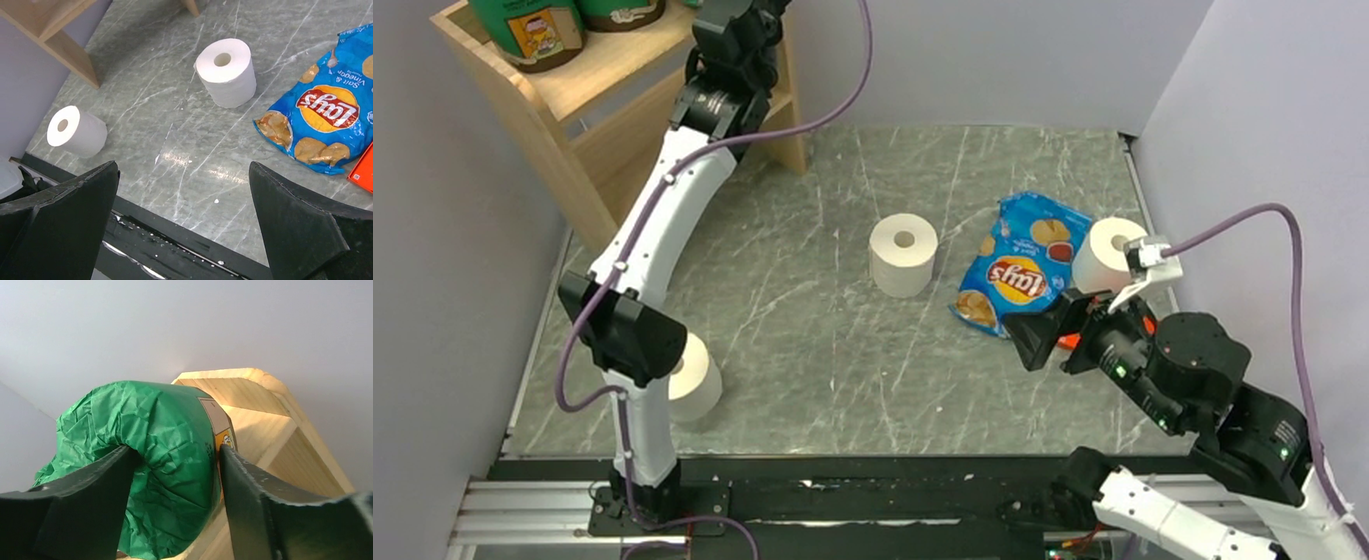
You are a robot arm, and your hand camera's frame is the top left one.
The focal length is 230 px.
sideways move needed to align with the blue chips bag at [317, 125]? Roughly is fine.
Roughly 24 cm right.
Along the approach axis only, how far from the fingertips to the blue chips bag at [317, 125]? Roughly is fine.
Approximately 21 cm.
